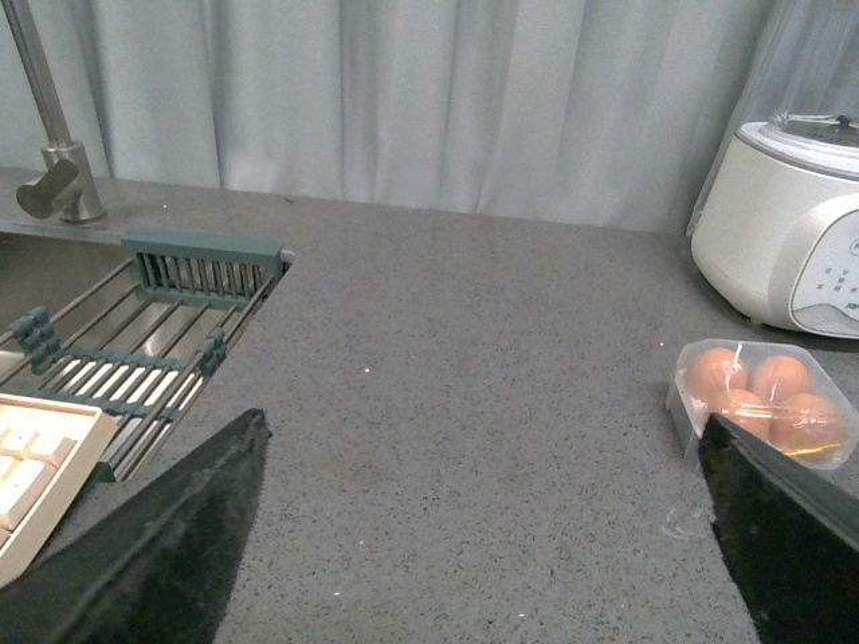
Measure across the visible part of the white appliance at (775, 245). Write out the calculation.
True size ≈ 20.7 cm
Edge pixels: (775, 121), (775, 325)
Size in pixels = 325 − 121 = 204 px
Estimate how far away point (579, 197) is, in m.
0.722
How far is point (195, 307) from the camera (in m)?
0.637
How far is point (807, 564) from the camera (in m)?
0.073
